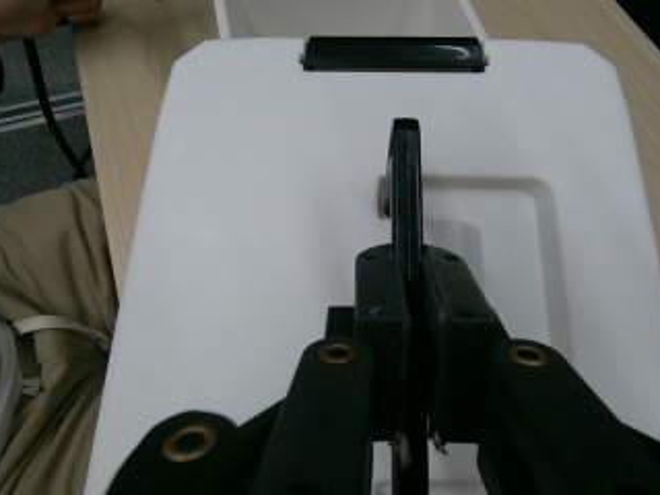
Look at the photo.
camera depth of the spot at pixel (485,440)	2.9 inches
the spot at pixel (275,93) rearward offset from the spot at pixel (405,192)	3.1 inches
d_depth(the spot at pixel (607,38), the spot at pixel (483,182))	11.7 inches
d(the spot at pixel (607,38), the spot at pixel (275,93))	18.3 inches
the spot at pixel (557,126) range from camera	6.9 inches
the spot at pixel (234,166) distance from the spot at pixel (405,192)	3.5 inches
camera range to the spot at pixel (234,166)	7.0 inches
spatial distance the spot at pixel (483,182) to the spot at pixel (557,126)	1.6 inches
